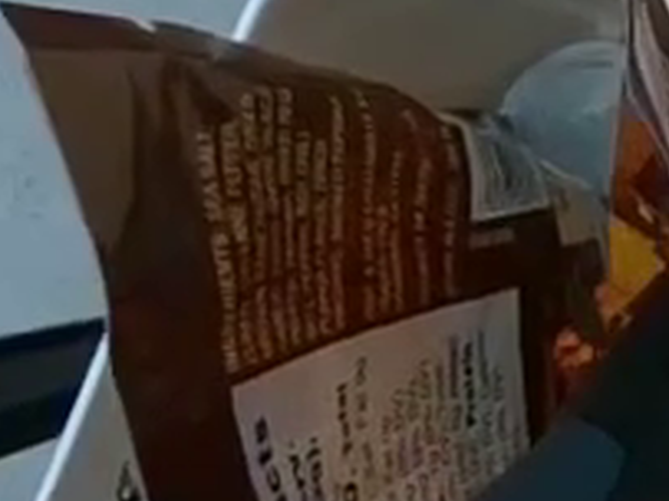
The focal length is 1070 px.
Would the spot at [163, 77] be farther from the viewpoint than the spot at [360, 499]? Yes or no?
No
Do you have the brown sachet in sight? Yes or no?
Yes
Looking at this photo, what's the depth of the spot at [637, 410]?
About 72mm.
